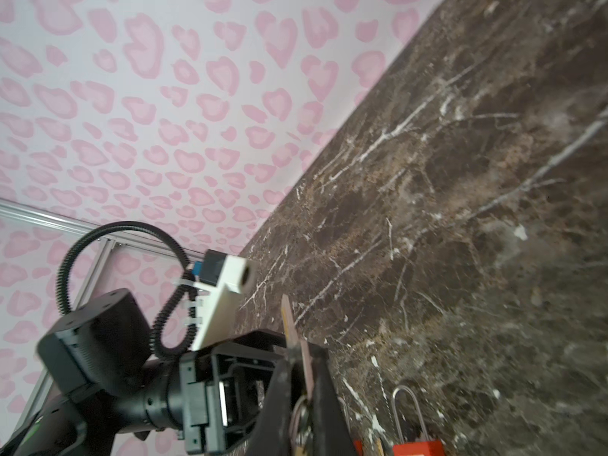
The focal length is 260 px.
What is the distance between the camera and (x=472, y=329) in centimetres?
22.2

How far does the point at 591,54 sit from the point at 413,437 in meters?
0.337

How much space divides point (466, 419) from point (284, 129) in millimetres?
530

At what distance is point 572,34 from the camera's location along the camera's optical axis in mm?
222

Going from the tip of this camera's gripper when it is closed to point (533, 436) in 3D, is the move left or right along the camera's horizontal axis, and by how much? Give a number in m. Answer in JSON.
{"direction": "right", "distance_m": 0.158}

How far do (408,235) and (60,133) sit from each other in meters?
0.752

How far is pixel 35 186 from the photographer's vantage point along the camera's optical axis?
0.675 meters

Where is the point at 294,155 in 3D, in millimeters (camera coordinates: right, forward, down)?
(-23, 620, -164)

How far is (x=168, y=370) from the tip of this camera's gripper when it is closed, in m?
0.188

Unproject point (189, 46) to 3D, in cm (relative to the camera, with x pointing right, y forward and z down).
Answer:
(-20.0, 44.4, -29.7)

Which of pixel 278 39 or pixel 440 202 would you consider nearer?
pixel 440 202

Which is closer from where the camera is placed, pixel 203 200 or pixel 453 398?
pixel 453 398

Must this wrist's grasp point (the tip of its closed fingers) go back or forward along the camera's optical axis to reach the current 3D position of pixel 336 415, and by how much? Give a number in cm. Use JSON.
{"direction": "back", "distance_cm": 2.8}

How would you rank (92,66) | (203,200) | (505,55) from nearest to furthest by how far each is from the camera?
(505,55)
(92,66)
(203,200)

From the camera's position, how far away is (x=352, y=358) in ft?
1.071

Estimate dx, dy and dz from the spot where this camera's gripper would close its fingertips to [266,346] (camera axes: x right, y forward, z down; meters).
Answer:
(-0.036, 0.170, 0.064)

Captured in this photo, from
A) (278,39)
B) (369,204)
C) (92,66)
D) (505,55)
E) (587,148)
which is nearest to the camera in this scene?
(587,148)

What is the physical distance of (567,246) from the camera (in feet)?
0.612

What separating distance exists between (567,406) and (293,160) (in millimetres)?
567

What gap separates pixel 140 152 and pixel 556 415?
764mm

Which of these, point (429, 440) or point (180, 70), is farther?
point (180, 70)

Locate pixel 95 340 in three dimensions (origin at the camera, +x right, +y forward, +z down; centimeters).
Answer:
(-16.6, 20.0, 8.4)

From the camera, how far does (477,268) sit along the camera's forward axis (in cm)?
23.2

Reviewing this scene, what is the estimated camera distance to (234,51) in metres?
0.450

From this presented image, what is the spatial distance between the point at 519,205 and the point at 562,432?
151 millimetres

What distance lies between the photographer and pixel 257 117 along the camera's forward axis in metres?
0.544

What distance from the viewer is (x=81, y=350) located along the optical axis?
0.651ft
